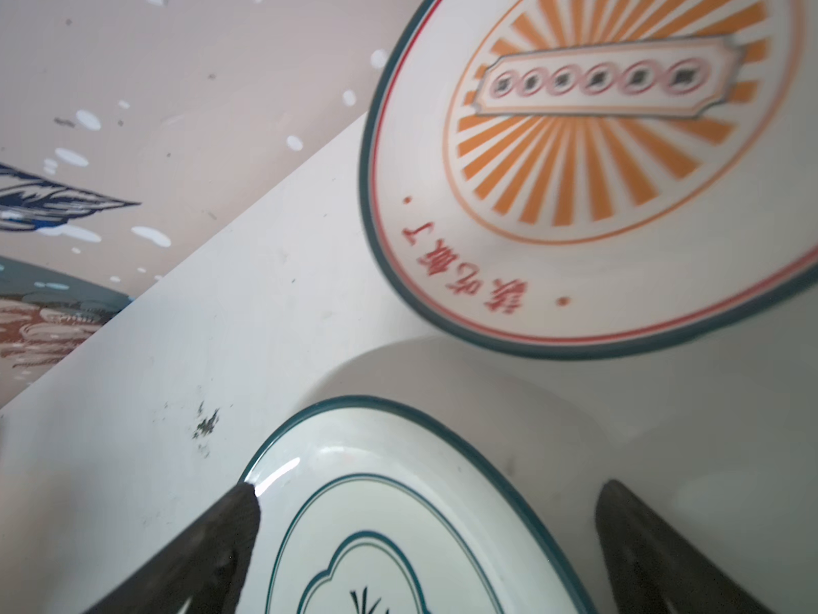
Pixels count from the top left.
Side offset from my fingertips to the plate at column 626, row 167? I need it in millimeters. 65 millimeters right.
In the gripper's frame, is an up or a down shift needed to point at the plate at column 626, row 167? Up.
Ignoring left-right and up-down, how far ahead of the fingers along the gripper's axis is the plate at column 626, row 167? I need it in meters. 0.054 meters.
